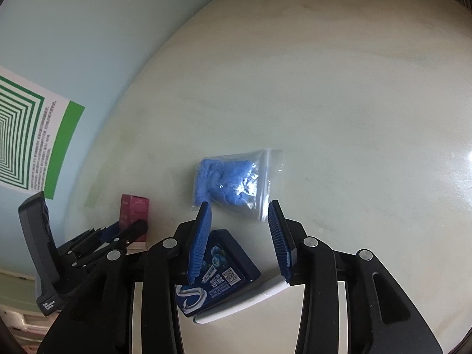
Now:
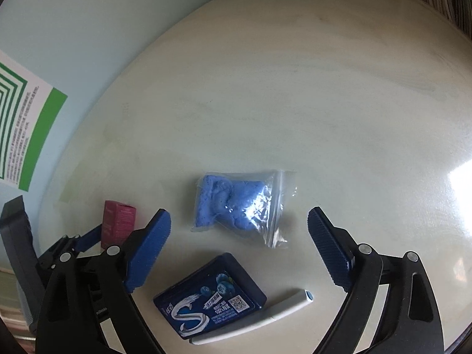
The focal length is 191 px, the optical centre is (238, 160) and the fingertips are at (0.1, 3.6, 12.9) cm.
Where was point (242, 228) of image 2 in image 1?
[232, 203]
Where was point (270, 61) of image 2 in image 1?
[260, 54]
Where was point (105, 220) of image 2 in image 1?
[122, 211]
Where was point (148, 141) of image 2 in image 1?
[159, 138]
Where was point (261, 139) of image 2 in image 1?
[251, 123]
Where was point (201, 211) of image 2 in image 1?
[198, 191]
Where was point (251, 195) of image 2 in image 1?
[240, 173]
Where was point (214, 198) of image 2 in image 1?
[209, 178]
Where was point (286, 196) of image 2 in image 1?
[272, 172]
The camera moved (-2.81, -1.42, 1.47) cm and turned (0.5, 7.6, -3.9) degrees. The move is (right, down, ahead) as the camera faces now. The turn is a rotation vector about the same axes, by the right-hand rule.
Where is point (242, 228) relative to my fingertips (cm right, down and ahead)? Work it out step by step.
In image 1: (232, 203)
Lens distortion: small
Corrected for the turn = (232, 203) rotated by (-0.5, -7.6, 3.9) degrees = (203, 204)
Shift in x = 203 - 242 = -39 px
Pixels from centre = 203 - 238 = -35 px
Depth = (focal length * move right - pixels from centre * move ahead) / shift = (191 * (-2.81) - (-35) * 1.47) / (-39) = (-536.71 - (-51.45)) / (-39) = -485.26 / (-39) = 12.4 cm
Right of the camera ≈ 0.2 cm
Down from the camera ≈ 4.6 cm
Offset = (right, down, depth) - fingertips = (0.2, 4.6, 12.4) - (0.1, 3.6, 12.9) = (0.1, 1.0, -0.5) cm
If I closed now, would that point be between the fingertips? yes
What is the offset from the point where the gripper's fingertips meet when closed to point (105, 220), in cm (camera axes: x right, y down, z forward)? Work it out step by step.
In image 1: (122, 211)
Lens distortion: too large to triangulate
Depth by eye ≈ 14.3 cm
Right of the camera ≈ -12.7 cm
Down from the camera ≈ 5.7 cm
Offset = (right, down, depth) - fingertips = (-12.7, 5.7, 14.3) - (0.1, 3.6, 12.9) = (-12.8, 2.1, 1.4) cm
If I closed now, would that point be between the fingertips? no
